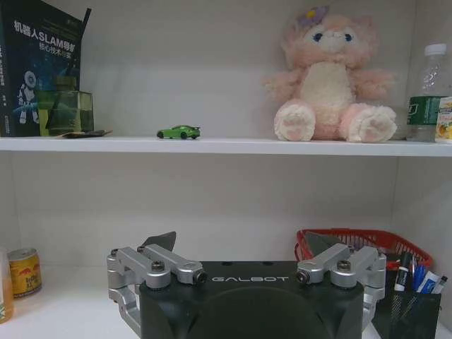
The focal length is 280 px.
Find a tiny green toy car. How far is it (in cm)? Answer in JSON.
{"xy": [178, 131], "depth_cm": 48.9}
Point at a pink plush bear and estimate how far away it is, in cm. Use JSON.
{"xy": [332, 78], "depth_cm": 52.6}
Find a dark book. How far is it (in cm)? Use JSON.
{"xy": [39, 67], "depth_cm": 53.3}
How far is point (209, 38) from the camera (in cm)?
63.0
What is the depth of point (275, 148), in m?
0.436
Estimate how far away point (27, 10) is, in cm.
49.9
